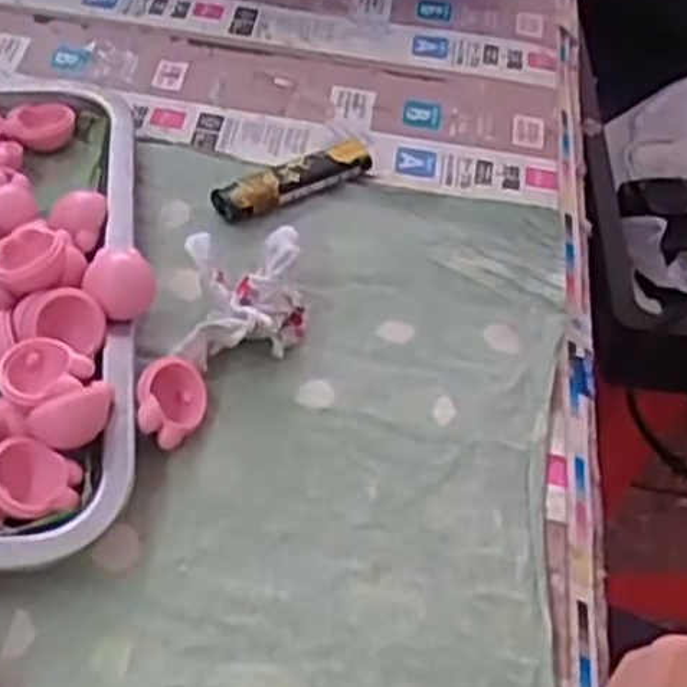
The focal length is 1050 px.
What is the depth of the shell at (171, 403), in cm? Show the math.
Edges: (169, 355), (169, 451)
Actual size ≈ 3.7 cm
Size in the image = 451 - 355 = 96 px
Depth = focal length · actual size / size in the image = 1050 · 3.7 / 96 = 40.5 cm
